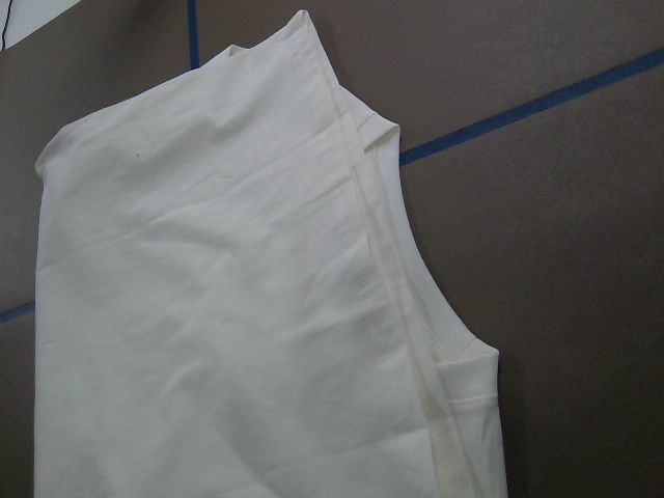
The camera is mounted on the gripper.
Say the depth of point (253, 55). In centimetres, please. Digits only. 42.8
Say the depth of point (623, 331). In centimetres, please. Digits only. 23.7
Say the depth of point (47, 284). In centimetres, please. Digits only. 42.3
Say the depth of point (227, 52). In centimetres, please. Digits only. 44.4
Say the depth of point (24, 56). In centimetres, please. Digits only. 61.5
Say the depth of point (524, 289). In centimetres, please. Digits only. 26.4
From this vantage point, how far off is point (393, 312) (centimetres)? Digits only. 28.6
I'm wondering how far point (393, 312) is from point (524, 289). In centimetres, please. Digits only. 7.4
